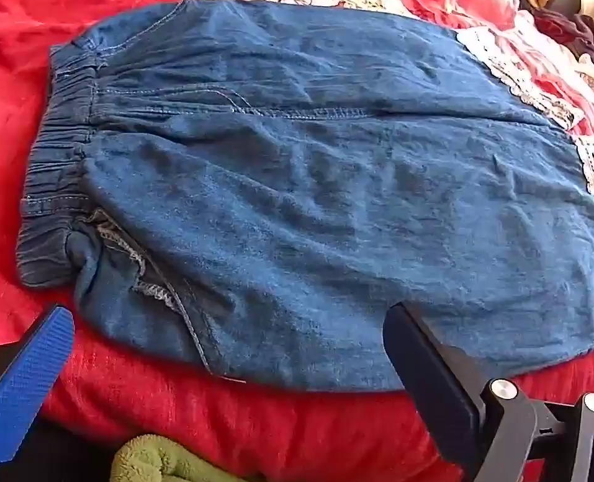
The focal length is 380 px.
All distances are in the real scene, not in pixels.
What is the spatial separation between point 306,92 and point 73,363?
0.710 ft

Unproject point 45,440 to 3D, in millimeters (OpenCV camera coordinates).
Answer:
(-107, 95, 128)

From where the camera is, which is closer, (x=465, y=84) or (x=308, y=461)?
(x=308, y=461)

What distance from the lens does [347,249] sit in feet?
0.644

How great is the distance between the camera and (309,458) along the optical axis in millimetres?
169

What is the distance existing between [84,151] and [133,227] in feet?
0.200

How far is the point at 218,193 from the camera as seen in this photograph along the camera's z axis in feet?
0.595

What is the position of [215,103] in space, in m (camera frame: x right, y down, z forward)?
(-0.050, -0.086, 0.225)

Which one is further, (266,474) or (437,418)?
(266,474)

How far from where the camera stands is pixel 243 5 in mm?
307

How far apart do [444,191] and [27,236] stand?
9.41 inches

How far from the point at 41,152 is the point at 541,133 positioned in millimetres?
402

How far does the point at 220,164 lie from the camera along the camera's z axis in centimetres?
20.2

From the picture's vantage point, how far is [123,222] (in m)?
0.152

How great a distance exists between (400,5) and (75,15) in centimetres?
40.8

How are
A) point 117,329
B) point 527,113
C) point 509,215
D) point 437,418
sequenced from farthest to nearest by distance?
1. point 527,113
2. point 509,215
3. point 117,329
4. point 437,418

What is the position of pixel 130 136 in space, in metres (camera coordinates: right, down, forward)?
(-0.090, -0.056, 0.188)

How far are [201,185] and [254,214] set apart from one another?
30 millimetres

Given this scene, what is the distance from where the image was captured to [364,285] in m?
0.186

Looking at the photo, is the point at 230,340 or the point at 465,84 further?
the point at 465,84

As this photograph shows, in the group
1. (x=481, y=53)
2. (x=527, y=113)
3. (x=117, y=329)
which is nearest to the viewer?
(x=117, y=329)

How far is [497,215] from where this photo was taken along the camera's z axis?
235 mm

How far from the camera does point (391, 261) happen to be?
7.78 inches
